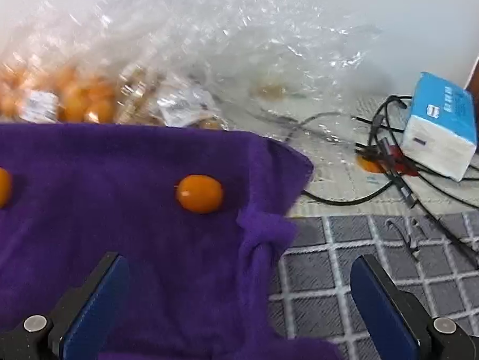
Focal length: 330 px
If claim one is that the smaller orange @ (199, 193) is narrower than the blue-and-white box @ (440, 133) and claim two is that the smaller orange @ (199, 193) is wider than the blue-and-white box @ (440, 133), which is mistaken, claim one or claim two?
claim two
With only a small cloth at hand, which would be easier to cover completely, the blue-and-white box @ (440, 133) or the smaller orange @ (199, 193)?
the smaller orange
